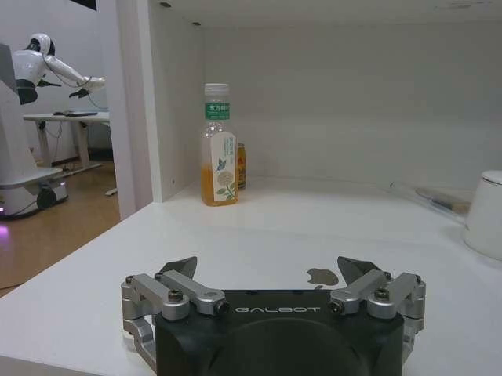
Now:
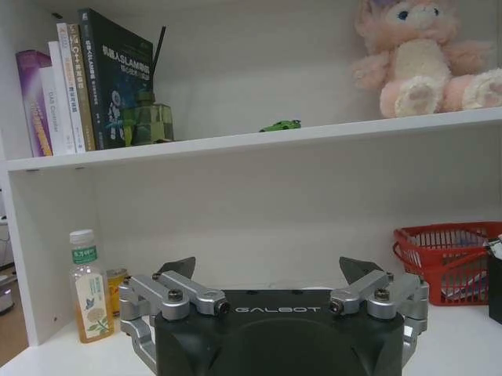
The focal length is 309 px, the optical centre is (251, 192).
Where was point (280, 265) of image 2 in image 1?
[402, 164]
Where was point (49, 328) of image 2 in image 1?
[168, 189]
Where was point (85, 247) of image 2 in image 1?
[221, 102]
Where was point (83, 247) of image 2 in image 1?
[219, 101]
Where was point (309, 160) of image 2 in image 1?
[472, 41]
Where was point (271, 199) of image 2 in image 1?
[410, 86]
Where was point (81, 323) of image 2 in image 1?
[210, 184]
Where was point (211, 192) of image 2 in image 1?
[340, 71]
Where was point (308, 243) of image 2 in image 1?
[442, 143]
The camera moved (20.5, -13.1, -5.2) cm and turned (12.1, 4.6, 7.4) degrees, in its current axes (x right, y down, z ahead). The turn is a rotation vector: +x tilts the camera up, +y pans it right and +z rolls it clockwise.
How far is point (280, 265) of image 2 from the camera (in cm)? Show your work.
In image 1: (402, 164)
Lens distortion: small
Corrected for the turn = (402, 164) rotated by (-12.1, -4.6, -7.4) degrees = (371, 212)
Disparity in x = 371 − 280 = 91 px
Pixels from centre = 371 − 251 = 120 px
Depth = (focal length × move right − pixels from centre × move ahead) / disparity = (309 × 20.5 − 120 × (-5.2)) / 91 = (6334.5 − (-624)) / 91 = 6958.5 / 91 = 76.5 cm
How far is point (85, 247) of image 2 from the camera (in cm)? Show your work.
In image 1: (221, 102)
Lens distortion: small
Corrected for the turn = (221, 102) rotated by (-12.1, -4.6, -7.4) degrees = (190, 175)
Disparity in x = 190 − 85 = 105 px
Pixels from centre = 190 − 251 = -61 px
Depth = (focal length × move right − pixels from centre × move ahead) / disparity = (309 × 20.5 − (-61) × (-5.2)) / 105 = (6334.5 − 317.2) / 105 = 6017.3 / 105 = 57.3 cm
